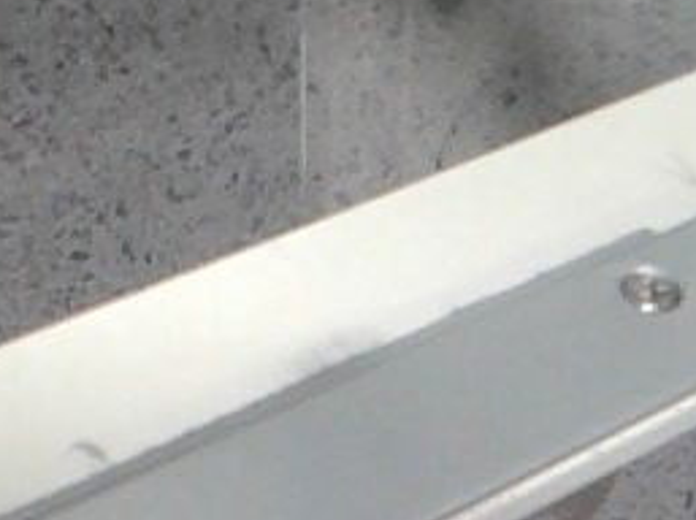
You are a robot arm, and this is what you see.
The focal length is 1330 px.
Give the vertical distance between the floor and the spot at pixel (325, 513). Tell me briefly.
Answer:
Relative to the floor, the height of the spot at pixel (325, 513) is 8.9 cm.
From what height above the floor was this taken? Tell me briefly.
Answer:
The lens's height over the floor is 18.3 cm.
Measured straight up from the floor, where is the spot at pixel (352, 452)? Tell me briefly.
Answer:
Measured up from the floor, the spot at pixel (352, 452) is at 8.9 cm.
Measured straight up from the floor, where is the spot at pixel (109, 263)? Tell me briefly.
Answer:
The spot at pixel (109, 263) is 0.0 cm above the floor.
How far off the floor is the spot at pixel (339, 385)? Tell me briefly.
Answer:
The spot at pixel (339, 385) is 8.7 cm above the floor.
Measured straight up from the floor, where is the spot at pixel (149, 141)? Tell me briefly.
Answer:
Relative to the floor, the height of the spot at pixel (149, 141) is 0.0 cm.
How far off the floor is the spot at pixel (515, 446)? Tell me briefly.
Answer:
Relative to the floor, the height of the spot at pixel (515, 446) is 9.1 cm.
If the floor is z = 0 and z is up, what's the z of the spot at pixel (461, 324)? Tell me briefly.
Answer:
Measured up from the floor, the spot at pixel (461, 324) is at 8.8 cm.
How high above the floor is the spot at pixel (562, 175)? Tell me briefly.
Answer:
Relative to the floor, the height of the spot at pixel (562, 175) is 8.5 cm.
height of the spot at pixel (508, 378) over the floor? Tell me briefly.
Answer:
The spot at pixel (508, 378) is 8.9 cm above the floor.
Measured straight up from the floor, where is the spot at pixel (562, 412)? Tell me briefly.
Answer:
Measured up from the floor, the spot at pixel (562, 412) is at 9.1 cm.
